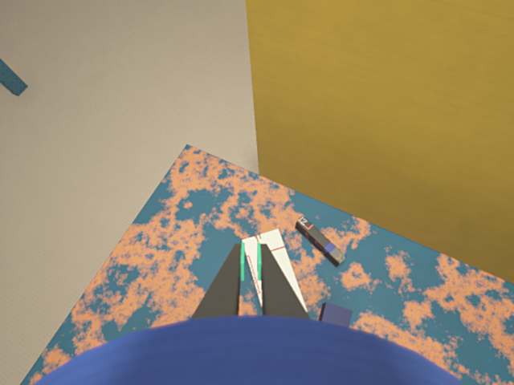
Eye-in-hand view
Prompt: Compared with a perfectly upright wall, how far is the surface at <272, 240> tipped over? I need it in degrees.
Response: 90

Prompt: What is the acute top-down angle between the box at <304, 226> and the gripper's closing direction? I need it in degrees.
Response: 47

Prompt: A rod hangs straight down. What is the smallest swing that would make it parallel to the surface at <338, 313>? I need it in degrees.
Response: 90

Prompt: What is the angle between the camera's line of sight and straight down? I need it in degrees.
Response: 24

